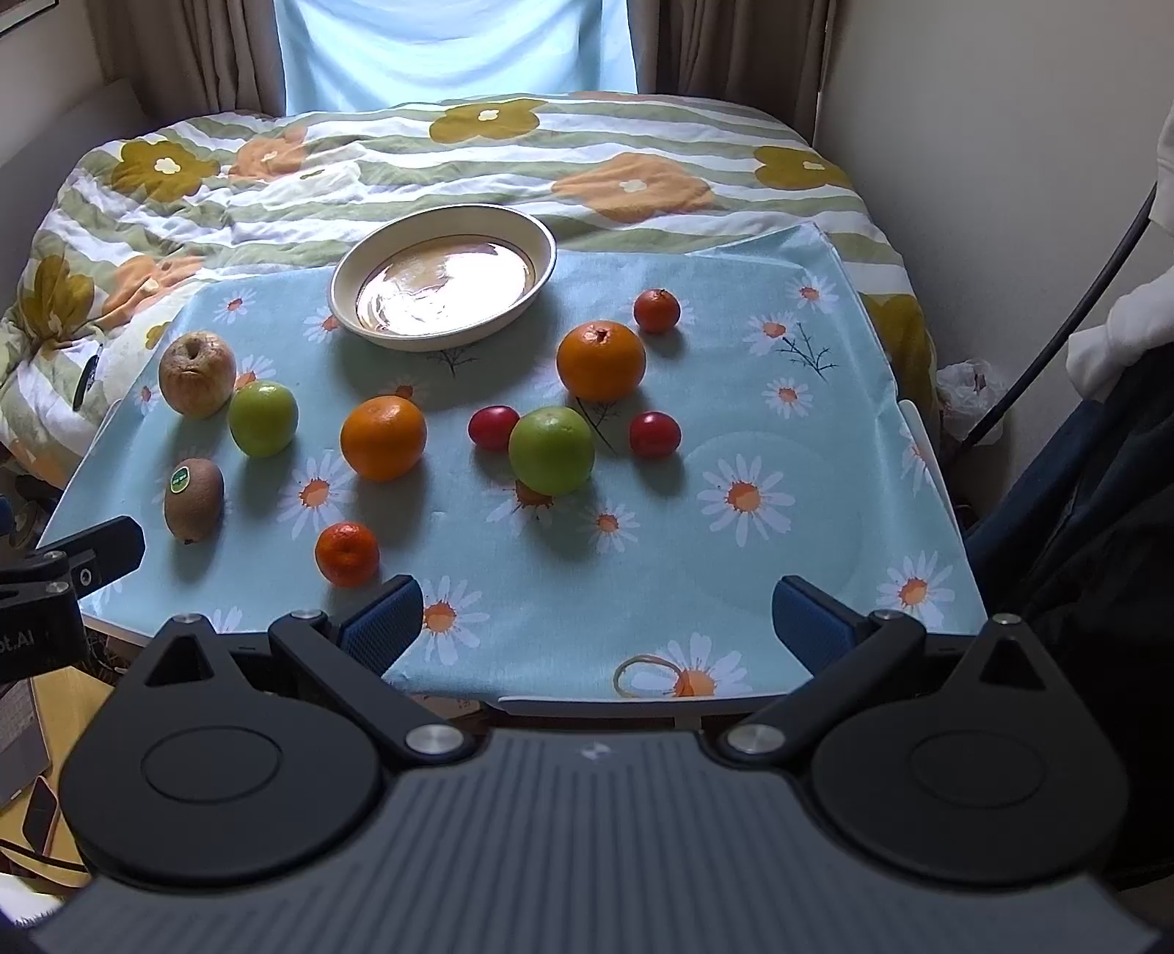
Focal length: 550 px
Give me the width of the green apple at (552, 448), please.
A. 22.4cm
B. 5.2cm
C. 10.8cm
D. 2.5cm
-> B. 5.2cm
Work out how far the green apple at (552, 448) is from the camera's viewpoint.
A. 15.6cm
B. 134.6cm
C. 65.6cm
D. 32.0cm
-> D. 32.0cm
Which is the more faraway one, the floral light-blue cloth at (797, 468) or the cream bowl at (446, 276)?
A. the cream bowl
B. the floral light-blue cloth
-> A. the cream bowl
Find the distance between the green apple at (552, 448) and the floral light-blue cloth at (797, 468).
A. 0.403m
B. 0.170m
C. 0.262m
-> B. 0.170m
